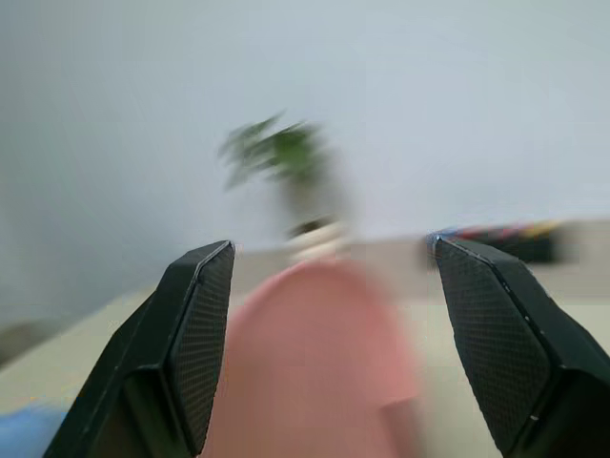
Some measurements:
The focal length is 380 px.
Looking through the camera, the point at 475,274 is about 8.1 centimetres away.
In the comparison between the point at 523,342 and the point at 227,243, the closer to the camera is the point at 523,342.
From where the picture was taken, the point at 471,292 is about 8.3 centimetres away.
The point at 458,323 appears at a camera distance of 9.1 centimetres.
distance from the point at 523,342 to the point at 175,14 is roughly 90.3 centimetres
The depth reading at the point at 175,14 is 77.7 centimetres.
